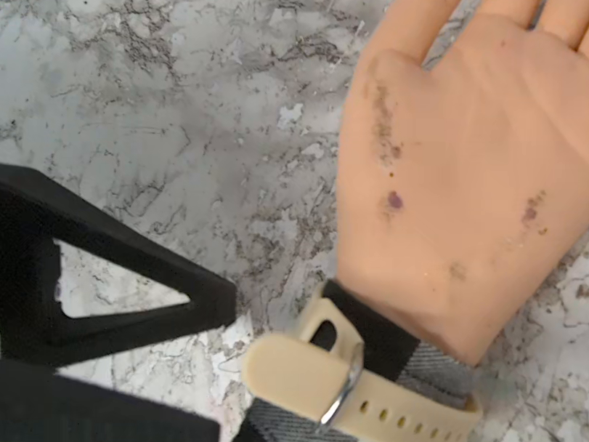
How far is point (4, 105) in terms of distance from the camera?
50.3cm

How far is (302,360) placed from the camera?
0.357 ft

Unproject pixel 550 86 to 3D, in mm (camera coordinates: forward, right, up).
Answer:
(131, 75, 37)

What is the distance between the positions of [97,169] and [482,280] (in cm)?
29.6

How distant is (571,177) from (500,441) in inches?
3.11

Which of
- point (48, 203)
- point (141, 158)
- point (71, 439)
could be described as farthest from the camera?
point (141, 158)

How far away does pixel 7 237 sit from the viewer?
6.42 inches

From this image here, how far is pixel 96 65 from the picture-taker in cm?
40.7

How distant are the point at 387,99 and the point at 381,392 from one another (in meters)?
0.076

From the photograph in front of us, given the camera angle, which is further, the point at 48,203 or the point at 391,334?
the point at 48,203

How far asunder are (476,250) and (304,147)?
0.125m

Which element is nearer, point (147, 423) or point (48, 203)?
point (147, 423)

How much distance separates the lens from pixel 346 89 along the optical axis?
0.227 metres

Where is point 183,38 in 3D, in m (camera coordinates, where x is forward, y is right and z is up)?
(0.337, -0.063, 0.105)

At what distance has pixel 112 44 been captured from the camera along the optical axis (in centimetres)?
39.9

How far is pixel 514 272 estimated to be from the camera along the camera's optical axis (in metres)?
0.124

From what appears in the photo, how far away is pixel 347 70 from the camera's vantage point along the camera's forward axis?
0.754ft

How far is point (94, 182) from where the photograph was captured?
361mm

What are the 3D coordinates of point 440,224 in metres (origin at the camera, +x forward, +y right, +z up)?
(0.129, 0.041, -0.001)

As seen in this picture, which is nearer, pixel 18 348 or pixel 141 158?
pixel 18 348

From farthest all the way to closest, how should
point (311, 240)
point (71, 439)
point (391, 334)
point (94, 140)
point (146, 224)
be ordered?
point (94, 140) → point (146, 224) → point (311, 240) → point (391, 334) → point (71, 439)

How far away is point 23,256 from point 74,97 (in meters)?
0.279

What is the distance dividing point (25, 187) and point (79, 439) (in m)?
0.085
